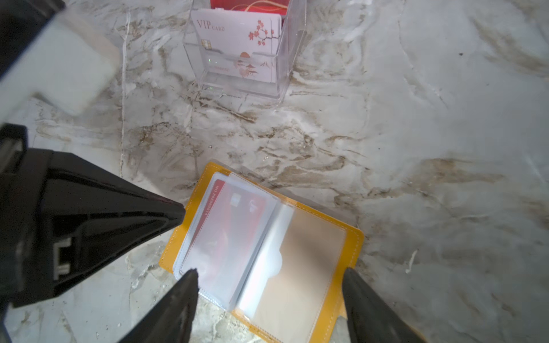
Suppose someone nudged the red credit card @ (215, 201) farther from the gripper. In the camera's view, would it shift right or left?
left

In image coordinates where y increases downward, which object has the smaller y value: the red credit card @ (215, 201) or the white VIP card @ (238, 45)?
the white VIP card

